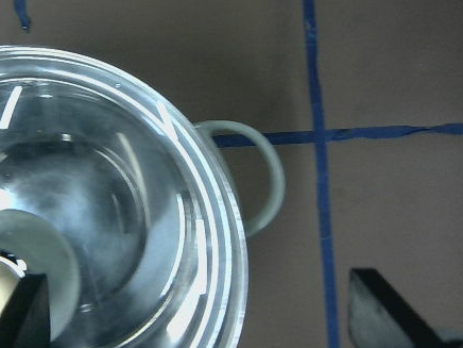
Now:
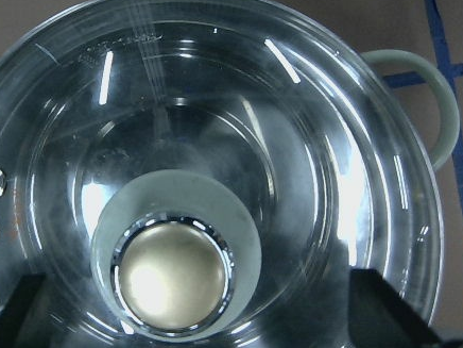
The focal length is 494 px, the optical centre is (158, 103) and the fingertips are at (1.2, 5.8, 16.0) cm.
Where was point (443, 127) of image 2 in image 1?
[268, 193]
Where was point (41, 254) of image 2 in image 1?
out of view
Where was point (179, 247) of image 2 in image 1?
out of view
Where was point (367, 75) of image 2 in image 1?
[200, 145]
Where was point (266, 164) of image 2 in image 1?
[139, 204]
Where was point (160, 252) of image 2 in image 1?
out of view
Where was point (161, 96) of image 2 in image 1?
[56, 131]
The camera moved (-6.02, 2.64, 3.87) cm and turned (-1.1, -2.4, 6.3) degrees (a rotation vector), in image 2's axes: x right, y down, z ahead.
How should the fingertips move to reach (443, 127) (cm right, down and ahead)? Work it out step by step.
In image 1: (268, 193)
Lens distortion: small
Corrected for the turn = (268, 193) rotated by (1.1, 2.4, -6.3) degrees = (298, 170)
Shift in x = 298 − 443 = -145 px
Pixels from centre = 298 − 158 = 140 px
Depth = (focal length × move right − pixels from centre × move ahead) / shift = (494 × (-6.02) − 140 × 3.87) / (-145) = (-2973.88 − 541.8) / (-145) = -3515.68 / (-145) = 24.2 cm
Right of the camera = (x − centre x) × depth / focal length = (443 − 158) × 24.2 / 494 = 14.0 cm
Down from the camera = (y − centre y) × depth / focal length = (127 − 103) × 24.2 / 494 = 1.2 cm
Offset = (right, down, depth) − fingertips = (14.0, 1.2, 24.2) − (1.2, 5.8, 16.0) = (12.8, -4.6, 8.2) cm
If I closed now, would that point be between the fingertips? no
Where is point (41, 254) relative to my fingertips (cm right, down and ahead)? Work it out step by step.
In image 1: out of view, so can't triangulate
Depth by eye ≈ 29.3 cm
Right of the camera = (x − centre x) × depth / focal length = (41 − 158) × 29.3 / 494 = -6.9 cm
Down from the camera = (y − centre y) × depth / focal length = (254 − 103) × 29.3 / 494 = 9.0 cm
Offset = (right, down, depth) − fingertips = (-6.9, 9.0, 29.3) − (1.2, 5.8, 16.0) = (-8.1, 3.2, 13.3) cm
If I closed now, would that point be between the fingertips? no
